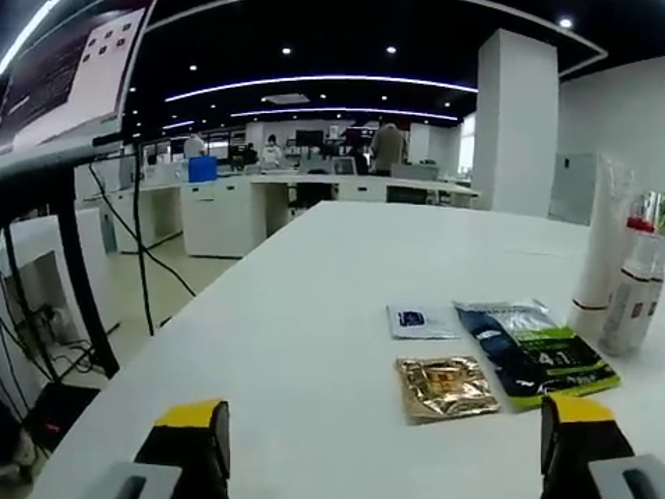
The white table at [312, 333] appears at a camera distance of 24.6 cm.
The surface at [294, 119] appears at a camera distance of 502.8 cm.
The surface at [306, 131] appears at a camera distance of 489.3 cm.
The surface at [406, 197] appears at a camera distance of 285.1 cm.
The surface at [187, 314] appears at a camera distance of 27.2 cm.
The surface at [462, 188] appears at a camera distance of 244.9 cm.
